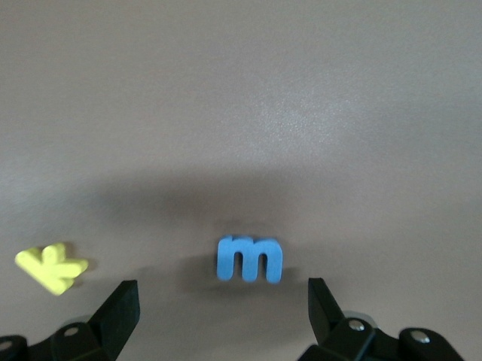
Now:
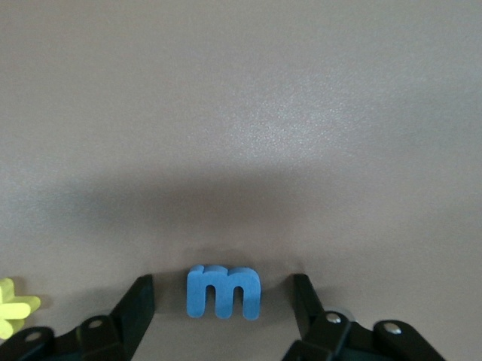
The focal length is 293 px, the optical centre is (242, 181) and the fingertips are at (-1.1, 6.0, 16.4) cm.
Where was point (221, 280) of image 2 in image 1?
[248, 248]
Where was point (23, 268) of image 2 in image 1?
[73, 235]
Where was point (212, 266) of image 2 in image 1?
[239, 236]
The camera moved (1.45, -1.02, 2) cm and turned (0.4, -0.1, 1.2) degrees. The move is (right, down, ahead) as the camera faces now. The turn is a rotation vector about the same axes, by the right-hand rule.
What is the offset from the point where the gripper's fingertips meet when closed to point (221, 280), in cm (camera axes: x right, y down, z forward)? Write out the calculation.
Match in image 1: (248, 248)
Lens distortion: small
With the camera's turn undone = (248, 248) rotated by (-0.4, 0.1, -1.2) degrees = (250, 250)
Parallax in y = 250 − 280 = -30 px
Pixels from centre = 250 − 181 = 69 px
Depth = (focal length × move down − pixels from centre × move ahead) / parallax = (293 × (-1.02) − 69 × 2) / (-30) = (-298.86 − 138) / (-30) = -436.86 / (-30) = 14.6 cm
Right of the camera = (x − centre x) × depth / focal length = (221 − 242) × 14.6 / 293 = -1.0 cm
Down from the camera = (y − centre y) × depth / focal length = (280 − 181) × 14.6 / 293 = 4.9 cm
From the fingertips = (right, down, depth) − fingertips = (-1.0, 4.9, 14.6) − (-1.1, 6.0, 16.4) = (0.1, -1.1, -1.8) cm
If I closed now, would that point be between the fingertips? maybe
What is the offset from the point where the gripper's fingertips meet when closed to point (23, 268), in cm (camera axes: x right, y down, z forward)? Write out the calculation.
Match in image 1: (73, 235)
Lens distortion: small
With the camera's turn undone = (73, 235) rotated by (-0.4, 0.1, -1.2) degrees = (75, 241)
Parallax in x = 75 − 23 = 52 px
Pixels from centre = 75 − 242 = -167 px
Depth = (focal length × move right − pixels from centre × move ahead) / parallax = (293 × 1.45 − (-167) × 2) / 52 = (424.85 − (-334)) / 52 = 758.85 / 52 = 14.6 cm
Right of the camera ≈ -11.1 cm
Down from the camera ≈ 4.4 cm
From the fingertips = (right, down, depth) − fingertips = (-11.1, 4.4, 14.6) − (-1.1, 6.0, 16.4) = (-10.0, -1.6, -1.8) cm
If I closed now, would that point be between the fingertips? no
